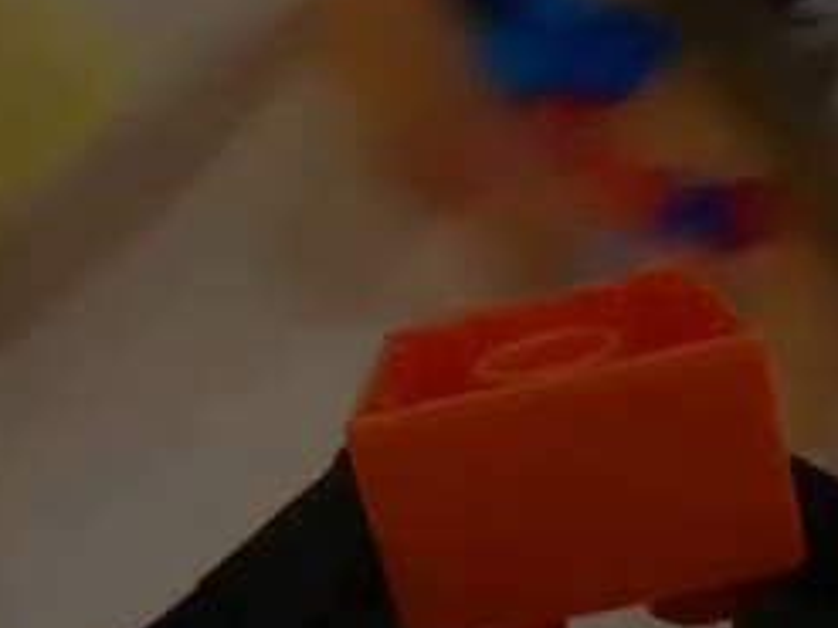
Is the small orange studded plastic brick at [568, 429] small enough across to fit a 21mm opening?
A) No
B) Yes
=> A
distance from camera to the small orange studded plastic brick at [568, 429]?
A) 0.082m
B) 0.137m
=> A
